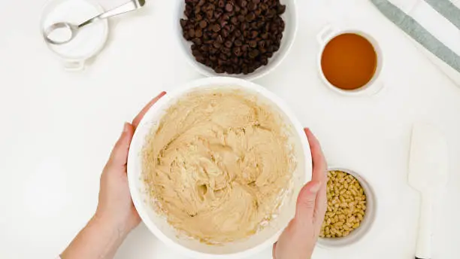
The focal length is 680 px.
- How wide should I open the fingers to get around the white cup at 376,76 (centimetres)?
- Roughly 9.0 centimeters
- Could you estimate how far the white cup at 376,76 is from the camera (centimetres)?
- Roughly 91.3 centimeters
